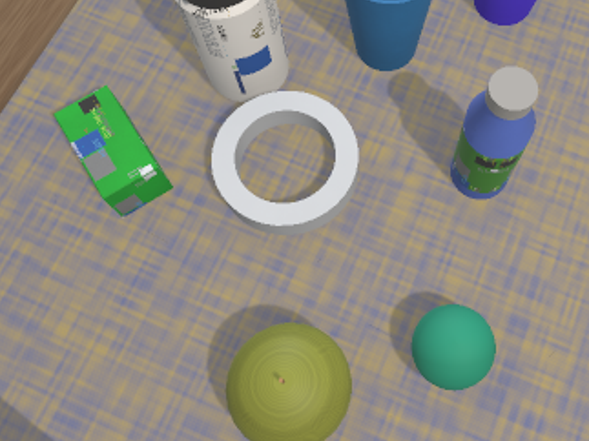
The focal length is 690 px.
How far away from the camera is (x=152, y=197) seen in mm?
540

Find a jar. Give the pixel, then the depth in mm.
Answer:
(228, 8), 444 mm

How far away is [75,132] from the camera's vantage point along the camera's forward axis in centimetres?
52.0

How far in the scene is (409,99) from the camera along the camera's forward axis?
54.9cm

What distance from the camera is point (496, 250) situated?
0.504m
